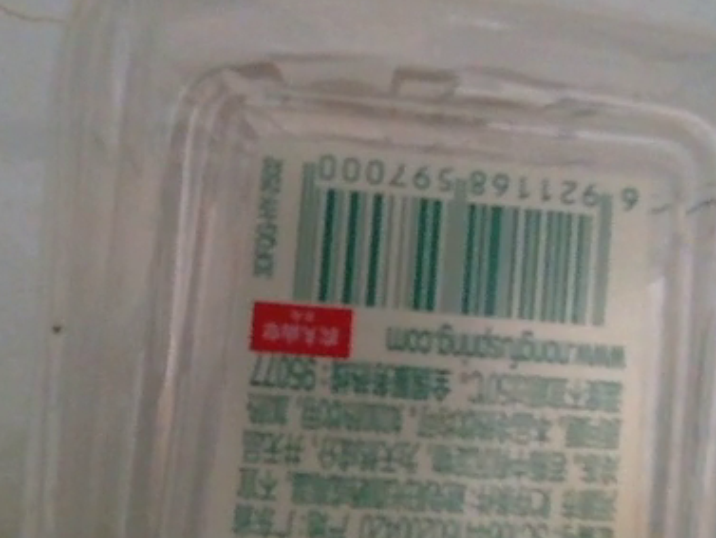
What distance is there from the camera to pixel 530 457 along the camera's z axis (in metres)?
0.059

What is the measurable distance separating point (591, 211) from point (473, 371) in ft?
0.053

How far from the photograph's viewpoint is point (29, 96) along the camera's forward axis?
0.098m

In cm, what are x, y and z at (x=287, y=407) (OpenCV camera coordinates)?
(-0.5, 1.1, 5.7)

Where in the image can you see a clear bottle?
(409,339)

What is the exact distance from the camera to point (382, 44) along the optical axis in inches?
4.20

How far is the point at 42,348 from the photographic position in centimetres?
9.7

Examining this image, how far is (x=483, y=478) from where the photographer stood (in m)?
0.058

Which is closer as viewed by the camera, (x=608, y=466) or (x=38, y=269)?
(x=608, y=466)

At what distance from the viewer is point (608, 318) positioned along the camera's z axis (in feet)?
0.200

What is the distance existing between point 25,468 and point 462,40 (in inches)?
3.32

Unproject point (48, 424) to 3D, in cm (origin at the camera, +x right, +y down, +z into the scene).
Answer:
(-4.1, 2.1, 9.5)

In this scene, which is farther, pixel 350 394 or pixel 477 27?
pixel 477 27

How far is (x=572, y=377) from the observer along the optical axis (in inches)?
2.37

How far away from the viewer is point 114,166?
9.7cm

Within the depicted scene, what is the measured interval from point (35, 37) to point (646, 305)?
3.24 inches

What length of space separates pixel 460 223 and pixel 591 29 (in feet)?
0.218
